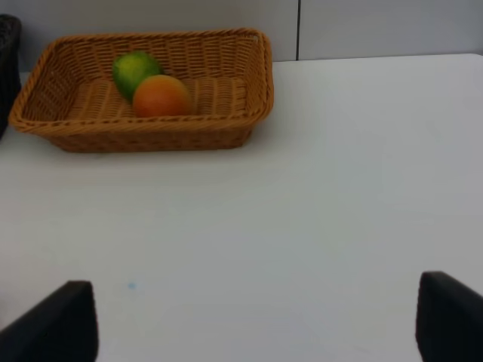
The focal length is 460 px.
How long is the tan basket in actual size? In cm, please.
about 29.4 centimeters

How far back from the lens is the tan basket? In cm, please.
about 52.3 centimeters

